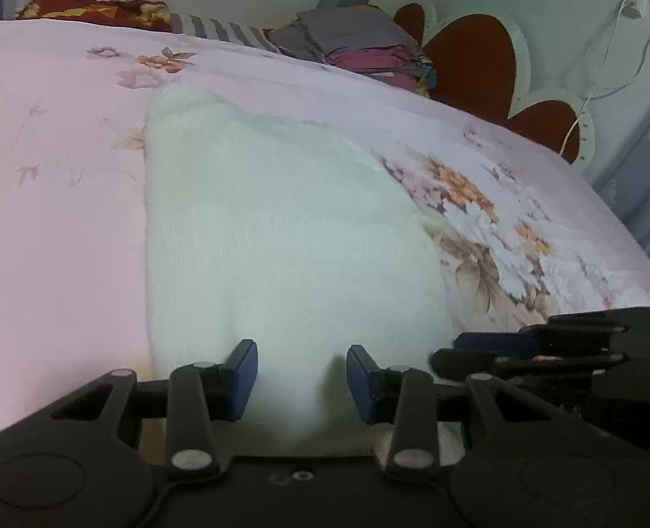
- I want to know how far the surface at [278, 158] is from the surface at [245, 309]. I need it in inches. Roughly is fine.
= 4
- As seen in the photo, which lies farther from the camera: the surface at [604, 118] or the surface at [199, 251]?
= surface at [604, 118]
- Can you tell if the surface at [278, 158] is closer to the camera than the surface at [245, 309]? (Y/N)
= N
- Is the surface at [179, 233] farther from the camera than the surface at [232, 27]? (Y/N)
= N
